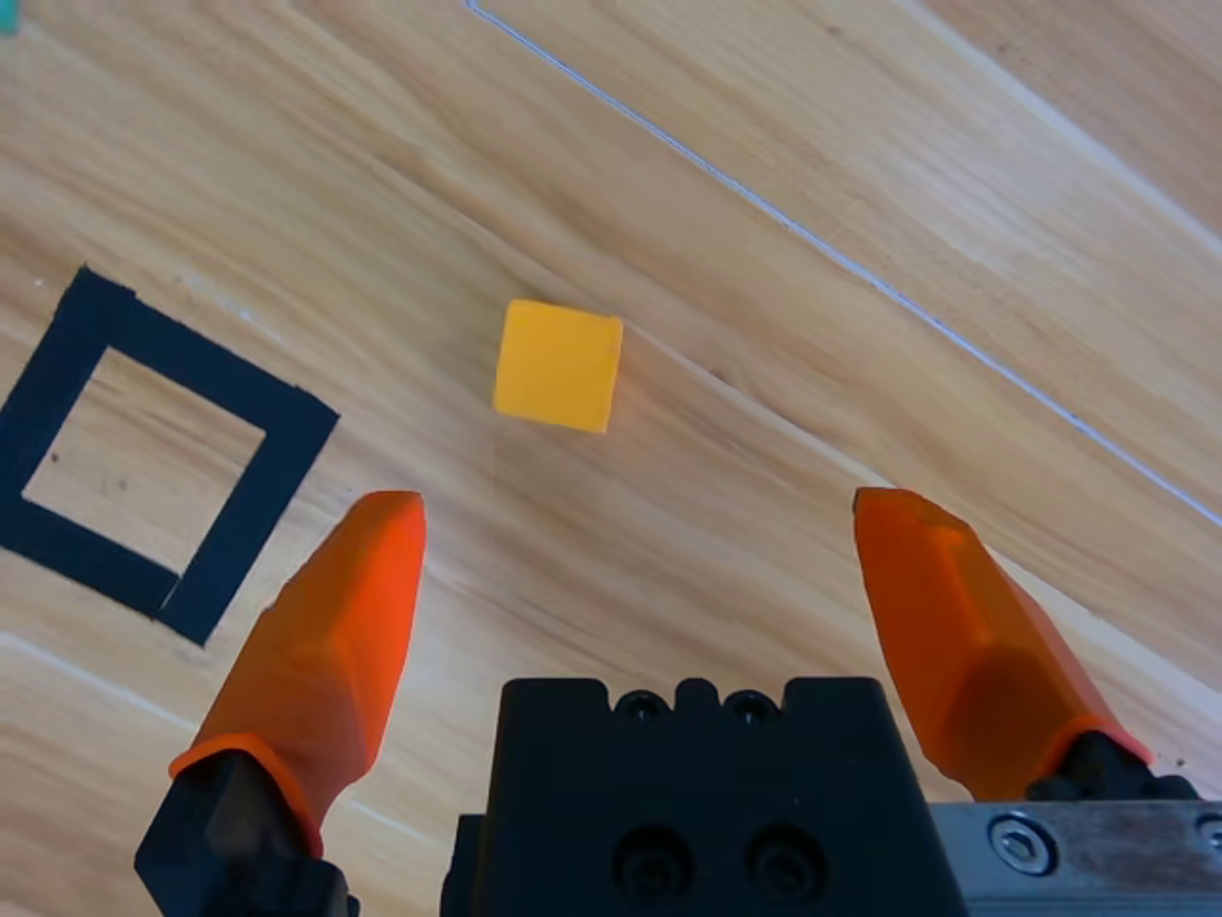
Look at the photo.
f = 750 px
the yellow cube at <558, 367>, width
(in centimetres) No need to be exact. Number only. 4
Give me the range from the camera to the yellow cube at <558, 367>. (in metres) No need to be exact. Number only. 0.25
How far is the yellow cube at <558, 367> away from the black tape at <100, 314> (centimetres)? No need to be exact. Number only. 17
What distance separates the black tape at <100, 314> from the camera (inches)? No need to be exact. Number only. 10
